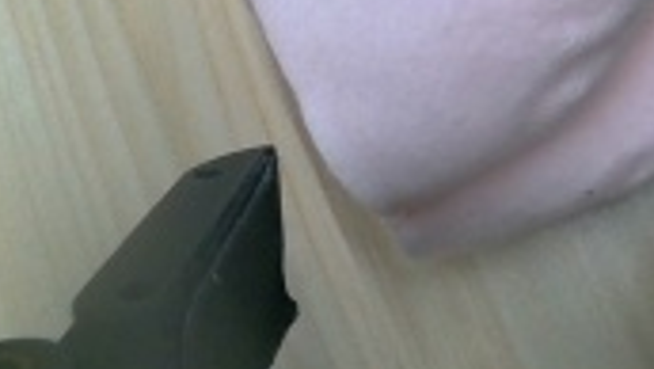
In terms of distance to the camera, between pixel column 131, row 214 and pixel column 366, row 77 the larger belongs to pixel column 131, row 214.
Pixel column 366, row 77 and pixel column 617, row 302 are 54 mm apart.
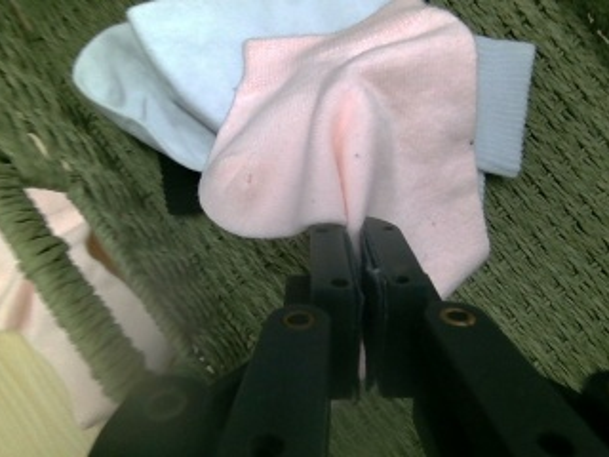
In terms of distance to the camera, between pixel column 82, row 290 and pixel column 587, row 282 the larger belongs to pixel column 587, row 282.
Pixel column 512, row 132 and pixel column 320, row 294 are 167 mm apart.
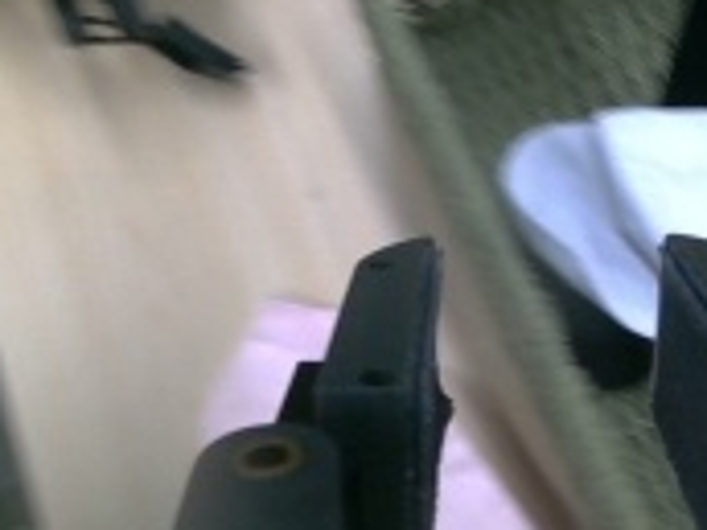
Pixel column 450, row 92 and pixel column 548, row 433 are 144 mm apart.
